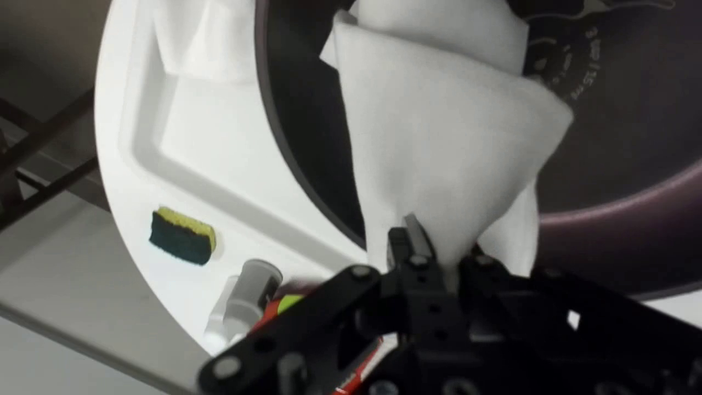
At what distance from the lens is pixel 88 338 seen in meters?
1.273

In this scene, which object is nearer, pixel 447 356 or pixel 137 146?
pixel 447 356

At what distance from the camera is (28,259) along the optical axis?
4.278 feet

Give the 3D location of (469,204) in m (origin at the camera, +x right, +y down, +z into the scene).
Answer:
(0.041, 0.002, 0.140)

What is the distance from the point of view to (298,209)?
1.191 feet

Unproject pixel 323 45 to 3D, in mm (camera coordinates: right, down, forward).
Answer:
(-16, -85, 223)

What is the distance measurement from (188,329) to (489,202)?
548mm

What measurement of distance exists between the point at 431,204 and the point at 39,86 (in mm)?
1651

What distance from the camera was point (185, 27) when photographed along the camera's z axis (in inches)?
10.62

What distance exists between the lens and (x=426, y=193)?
148 millimetres

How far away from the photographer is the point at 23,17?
1.187m

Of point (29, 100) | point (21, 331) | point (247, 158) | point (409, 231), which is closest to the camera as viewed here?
point (409, 231)

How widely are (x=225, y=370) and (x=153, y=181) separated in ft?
1.017

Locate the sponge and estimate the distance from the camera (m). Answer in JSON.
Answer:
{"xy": [182, 236], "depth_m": 0.411}

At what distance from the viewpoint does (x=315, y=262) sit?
14.62 inches

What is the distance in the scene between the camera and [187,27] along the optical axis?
26.8 centimetres

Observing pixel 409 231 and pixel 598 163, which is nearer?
pixel 409 231

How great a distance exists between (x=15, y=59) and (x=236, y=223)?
56.47 inches
